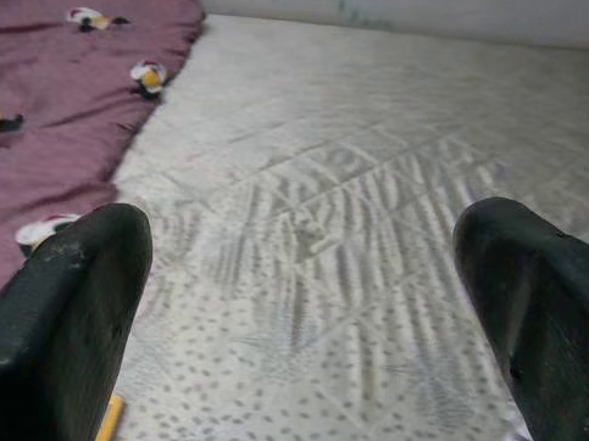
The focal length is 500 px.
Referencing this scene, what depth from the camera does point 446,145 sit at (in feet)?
2.90

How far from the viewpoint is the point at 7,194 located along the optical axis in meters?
0.61

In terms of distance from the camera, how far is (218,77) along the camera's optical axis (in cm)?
100.4

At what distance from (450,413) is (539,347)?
445 millimetres

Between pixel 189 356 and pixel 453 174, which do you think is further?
pixel 453 174

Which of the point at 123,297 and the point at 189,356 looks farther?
the point at 189,356

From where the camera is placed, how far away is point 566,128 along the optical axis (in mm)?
991

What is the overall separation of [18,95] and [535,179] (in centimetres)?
87.0

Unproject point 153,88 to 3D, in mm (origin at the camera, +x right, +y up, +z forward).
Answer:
(-259, 241, 889)

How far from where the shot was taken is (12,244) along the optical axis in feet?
1.81

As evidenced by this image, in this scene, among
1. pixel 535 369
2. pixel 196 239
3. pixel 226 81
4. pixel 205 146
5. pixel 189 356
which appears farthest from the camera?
pixel 226 81

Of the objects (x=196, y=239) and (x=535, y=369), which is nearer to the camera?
(x=535, y=369)

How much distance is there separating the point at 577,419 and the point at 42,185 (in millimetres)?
674

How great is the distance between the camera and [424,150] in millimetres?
862

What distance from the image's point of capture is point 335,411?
18.31 inches

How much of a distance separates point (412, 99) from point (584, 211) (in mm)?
397

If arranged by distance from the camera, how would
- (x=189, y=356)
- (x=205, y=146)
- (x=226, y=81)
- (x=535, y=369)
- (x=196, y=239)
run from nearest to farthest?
(x=535, y=369), (x=189, y=356), (x=196, y=239), (x=205, y=146), (x=226, y=81)

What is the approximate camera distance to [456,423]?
46.8cm

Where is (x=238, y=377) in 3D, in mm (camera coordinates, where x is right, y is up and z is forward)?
(-54, -150, 482)

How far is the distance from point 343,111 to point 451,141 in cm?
20.5

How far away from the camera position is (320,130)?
87.4 cm

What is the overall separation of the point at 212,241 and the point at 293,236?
0.340 feet

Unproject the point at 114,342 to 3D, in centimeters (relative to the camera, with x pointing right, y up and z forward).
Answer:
(-3.1, -2.1, 8.4)
